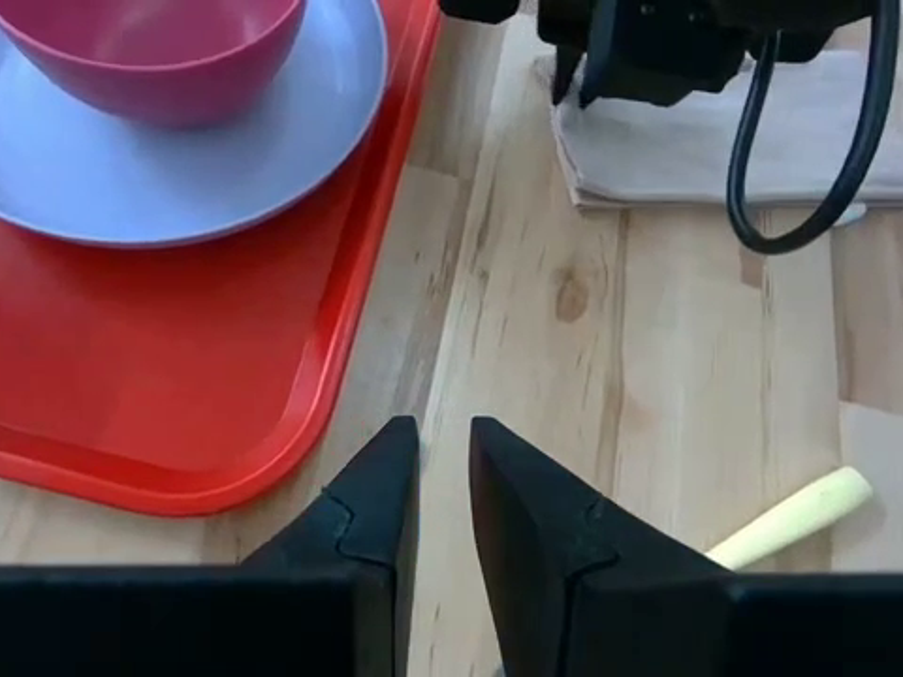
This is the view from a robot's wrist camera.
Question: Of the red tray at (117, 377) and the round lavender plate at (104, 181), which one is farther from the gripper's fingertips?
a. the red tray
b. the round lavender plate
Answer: b.

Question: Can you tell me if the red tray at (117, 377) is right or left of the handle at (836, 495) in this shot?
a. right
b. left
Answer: b.

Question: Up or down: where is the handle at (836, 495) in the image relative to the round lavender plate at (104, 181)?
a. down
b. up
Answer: a.

